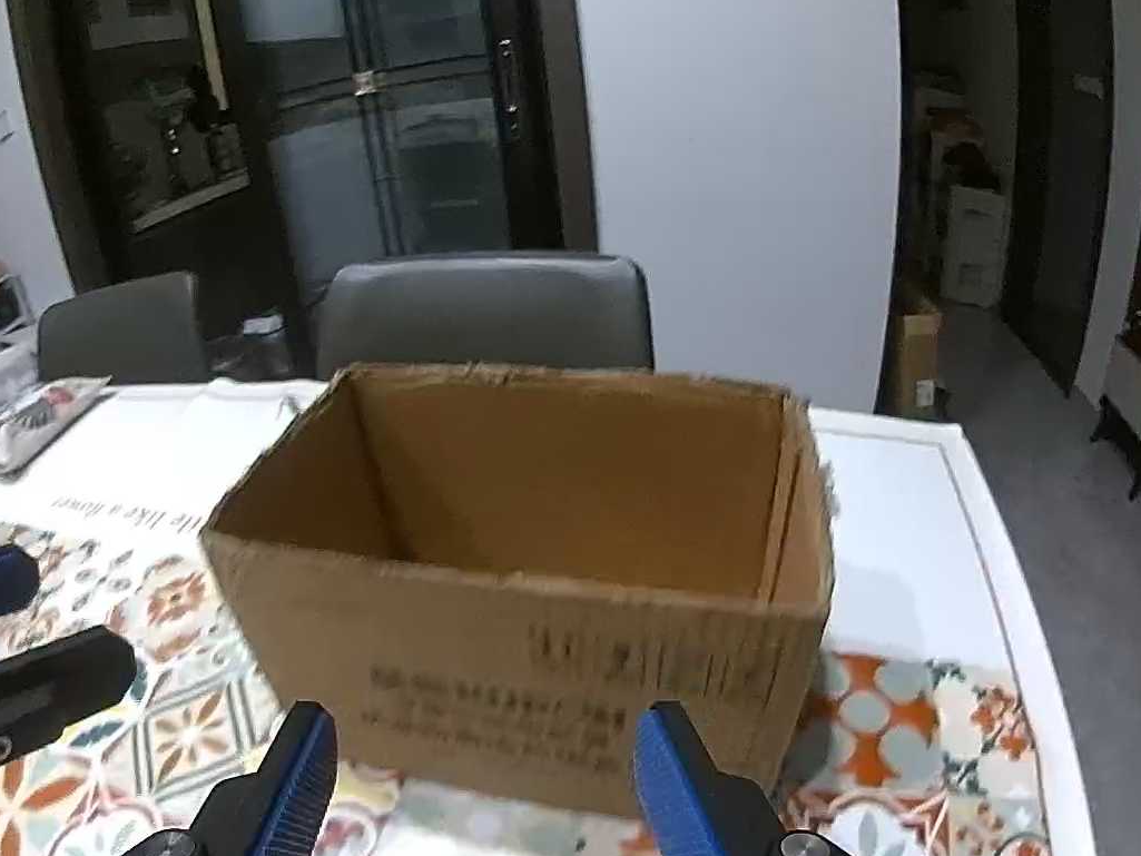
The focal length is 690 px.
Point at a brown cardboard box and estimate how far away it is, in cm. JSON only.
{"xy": [453, 656], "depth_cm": 24.2}
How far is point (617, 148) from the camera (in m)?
1.127
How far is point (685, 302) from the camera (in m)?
1.283
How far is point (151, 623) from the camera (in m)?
0.445
